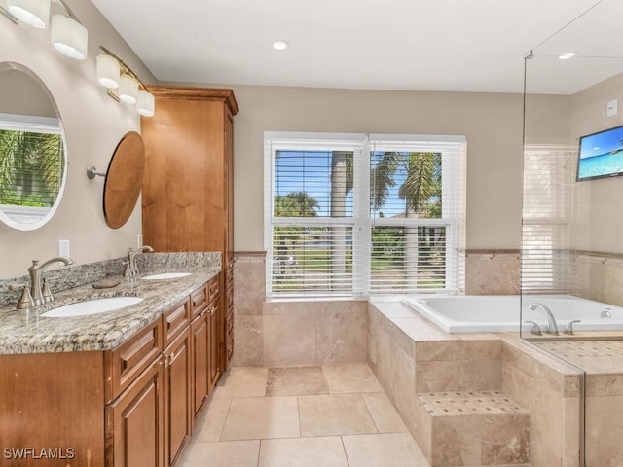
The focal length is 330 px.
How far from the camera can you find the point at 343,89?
305cm

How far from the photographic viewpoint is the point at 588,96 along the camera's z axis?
217 cm

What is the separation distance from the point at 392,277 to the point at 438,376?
4.13 feet

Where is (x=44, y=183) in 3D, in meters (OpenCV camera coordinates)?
(-1.24, -0.23, 1.52)

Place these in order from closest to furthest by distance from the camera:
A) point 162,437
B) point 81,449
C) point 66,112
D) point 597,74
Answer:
point 81,449 → point 162,437 → point 66,112 → point 597,74

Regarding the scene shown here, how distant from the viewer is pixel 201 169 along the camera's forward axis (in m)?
2.57

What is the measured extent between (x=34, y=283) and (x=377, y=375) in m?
2.39

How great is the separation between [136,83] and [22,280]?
1.37 m

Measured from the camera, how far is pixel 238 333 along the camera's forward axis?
2.99 metres

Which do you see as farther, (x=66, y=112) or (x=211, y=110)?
(x=211, y=110)

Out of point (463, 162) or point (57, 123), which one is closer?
point (57, 123)

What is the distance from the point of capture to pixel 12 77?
53.3 inches

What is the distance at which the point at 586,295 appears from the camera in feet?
7.09

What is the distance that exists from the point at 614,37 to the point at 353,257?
7.78 ft

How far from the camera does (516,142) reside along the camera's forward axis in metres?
3.17

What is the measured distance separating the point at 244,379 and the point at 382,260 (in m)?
1.62

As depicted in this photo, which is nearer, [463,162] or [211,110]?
[211,110]

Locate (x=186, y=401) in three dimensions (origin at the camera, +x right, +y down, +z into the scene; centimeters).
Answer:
(-67, 89, 175)

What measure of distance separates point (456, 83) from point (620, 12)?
1138 millimetres

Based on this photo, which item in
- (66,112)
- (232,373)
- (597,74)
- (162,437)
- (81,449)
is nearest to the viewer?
(81,449)

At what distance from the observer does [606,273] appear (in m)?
2.06

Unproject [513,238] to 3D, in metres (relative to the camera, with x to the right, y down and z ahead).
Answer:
(1.95, 0.05, 3.18)

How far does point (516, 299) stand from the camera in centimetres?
299
